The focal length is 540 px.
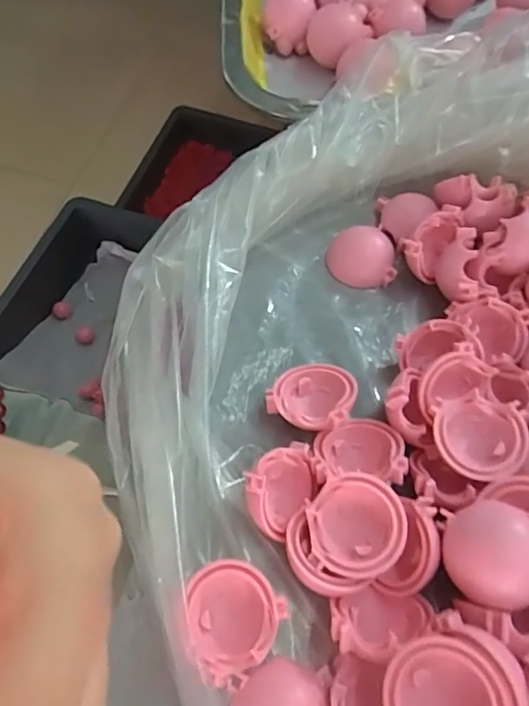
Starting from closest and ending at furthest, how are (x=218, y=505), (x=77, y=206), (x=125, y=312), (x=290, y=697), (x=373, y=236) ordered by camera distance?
(x=290, y=697) → (x=218, y=505) → (x=125, y=312) → (x=373, y=236) → (x=77, y=206)

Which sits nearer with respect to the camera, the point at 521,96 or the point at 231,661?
the point at 231,661

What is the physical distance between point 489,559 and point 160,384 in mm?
115

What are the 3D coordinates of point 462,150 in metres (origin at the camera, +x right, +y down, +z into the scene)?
(0.086, -0.088, 0.234)

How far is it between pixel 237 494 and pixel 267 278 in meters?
0.095

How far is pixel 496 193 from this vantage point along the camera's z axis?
0.225 meters

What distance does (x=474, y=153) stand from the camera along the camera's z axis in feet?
0.765

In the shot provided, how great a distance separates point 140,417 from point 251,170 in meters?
0.110

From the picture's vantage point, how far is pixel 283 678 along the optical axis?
0.155 m

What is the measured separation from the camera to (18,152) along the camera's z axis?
6.161 ft

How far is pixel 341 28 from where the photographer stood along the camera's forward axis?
27.7cm

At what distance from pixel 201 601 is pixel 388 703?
5.8 centimetres

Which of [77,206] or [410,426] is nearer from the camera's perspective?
[410,426]

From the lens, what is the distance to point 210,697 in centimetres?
14.8

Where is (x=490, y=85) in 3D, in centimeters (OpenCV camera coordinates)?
(9.4, -11.1, 22.2)

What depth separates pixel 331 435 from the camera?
190 mm

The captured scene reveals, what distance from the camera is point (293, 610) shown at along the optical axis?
0.171 m

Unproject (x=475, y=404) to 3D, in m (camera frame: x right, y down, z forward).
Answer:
(0.072, 0.017, 0.183)

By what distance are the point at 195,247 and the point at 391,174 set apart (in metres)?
0.097

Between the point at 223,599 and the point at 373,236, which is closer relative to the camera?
the point at 223,599

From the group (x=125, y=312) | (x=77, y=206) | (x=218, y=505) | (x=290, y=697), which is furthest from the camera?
(x=77, y=206)

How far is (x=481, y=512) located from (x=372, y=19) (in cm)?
25.7

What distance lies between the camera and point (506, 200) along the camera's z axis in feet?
0.732
